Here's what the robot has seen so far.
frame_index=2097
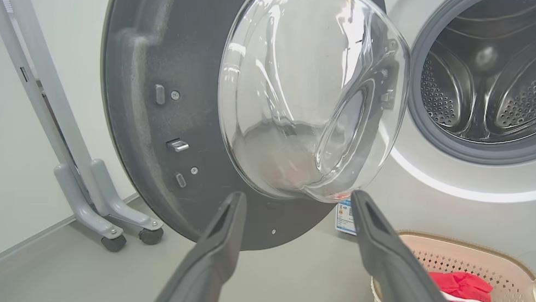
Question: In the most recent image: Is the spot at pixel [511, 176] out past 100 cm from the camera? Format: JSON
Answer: {"estimate": false}

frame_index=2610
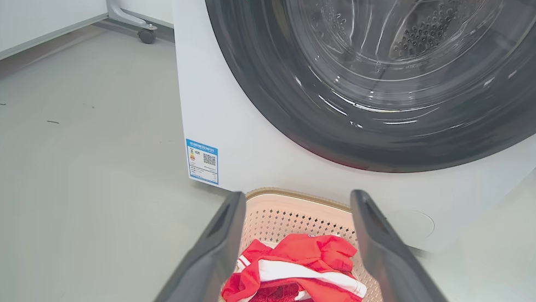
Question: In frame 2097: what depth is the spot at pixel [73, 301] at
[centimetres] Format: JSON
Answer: {"estimate_cm": 52}

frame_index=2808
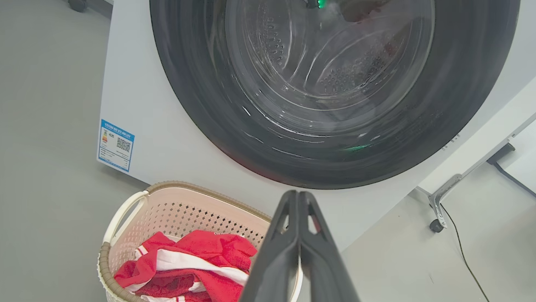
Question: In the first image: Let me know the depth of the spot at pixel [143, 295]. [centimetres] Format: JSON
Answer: {"estimate_cm": 55}

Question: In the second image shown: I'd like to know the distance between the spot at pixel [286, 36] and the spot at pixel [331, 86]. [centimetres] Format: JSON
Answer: {"estimate_cm": 9}

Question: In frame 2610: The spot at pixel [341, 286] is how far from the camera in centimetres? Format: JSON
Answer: {"estimate_cm": 39}

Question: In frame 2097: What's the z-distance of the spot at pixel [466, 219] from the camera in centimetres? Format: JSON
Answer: {"estimate_cm": 52}

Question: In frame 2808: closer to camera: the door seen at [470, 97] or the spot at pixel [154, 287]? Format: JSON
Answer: {"estimate": "door seen at [470, 97]"}

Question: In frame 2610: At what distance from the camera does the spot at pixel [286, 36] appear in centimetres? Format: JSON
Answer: {"estimate_cm": 34}

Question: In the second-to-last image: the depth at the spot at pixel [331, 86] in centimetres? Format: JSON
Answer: {"estimate_cm": 36}

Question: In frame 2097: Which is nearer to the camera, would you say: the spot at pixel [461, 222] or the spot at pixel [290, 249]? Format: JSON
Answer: {"estimate": "spot at pixel [461, 222]"}

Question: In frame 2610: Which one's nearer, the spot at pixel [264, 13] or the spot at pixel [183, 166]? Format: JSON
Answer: {"estimate": "spot at pixel [264, 13]"}

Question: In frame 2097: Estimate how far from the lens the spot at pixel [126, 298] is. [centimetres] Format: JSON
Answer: {"estimate_cm": 54}

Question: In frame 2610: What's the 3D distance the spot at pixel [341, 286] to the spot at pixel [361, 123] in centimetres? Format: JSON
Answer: {"estimate_cm": 25}

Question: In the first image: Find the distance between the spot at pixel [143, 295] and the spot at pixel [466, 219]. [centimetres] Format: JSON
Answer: {"estimate_cm": 70}

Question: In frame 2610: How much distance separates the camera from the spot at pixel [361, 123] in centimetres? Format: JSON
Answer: {"estimate_cm": 36}

